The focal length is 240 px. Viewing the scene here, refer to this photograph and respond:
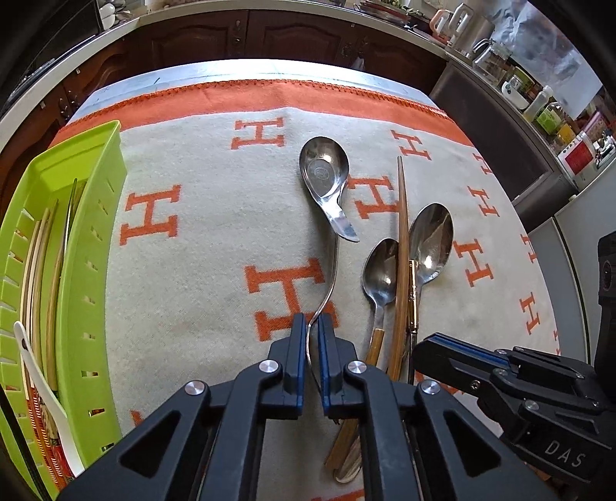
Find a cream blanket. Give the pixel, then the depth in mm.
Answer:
(200, 269), 131 mm

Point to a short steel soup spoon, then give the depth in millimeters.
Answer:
(325,173), 174 millimeters

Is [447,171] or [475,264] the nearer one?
[475,264]

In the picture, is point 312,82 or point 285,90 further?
point 312,82

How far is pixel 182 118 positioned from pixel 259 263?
17.9 centimetres

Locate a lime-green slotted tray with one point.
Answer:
[92, 231]

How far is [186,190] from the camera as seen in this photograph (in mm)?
151

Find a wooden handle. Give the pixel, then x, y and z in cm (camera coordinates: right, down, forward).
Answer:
(375, 347), at (3.9, 4.9, 12.6)

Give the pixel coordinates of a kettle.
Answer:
(460, 23)

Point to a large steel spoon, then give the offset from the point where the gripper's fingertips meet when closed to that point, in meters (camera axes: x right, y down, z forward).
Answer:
(431,239), offset (0.091, -0.051, 0.025)

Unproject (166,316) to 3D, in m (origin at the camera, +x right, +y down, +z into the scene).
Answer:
(-0.080, 0.031, 0.116)

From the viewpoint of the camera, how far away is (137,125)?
0.559 feet

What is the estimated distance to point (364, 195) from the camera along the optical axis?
182 millimetres

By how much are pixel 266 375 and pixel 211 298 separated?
68 mm

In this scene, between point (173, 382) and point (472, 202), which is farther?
point (472, 202)

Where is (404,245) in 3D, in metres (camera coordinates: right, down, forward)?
(0.066, -0.011, 0.151)

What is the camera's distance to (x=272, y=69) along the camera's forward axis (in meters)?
0.270

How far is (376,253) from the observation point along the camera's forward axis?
0.150m

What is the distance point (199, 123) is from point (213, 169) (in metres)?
0.072

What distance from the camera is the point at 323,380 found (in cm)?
7.5

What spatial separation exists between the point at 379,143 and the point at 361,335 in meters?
0.195

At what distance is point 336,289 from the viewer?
14.4cm

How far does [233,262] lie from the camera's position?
137 millimetres
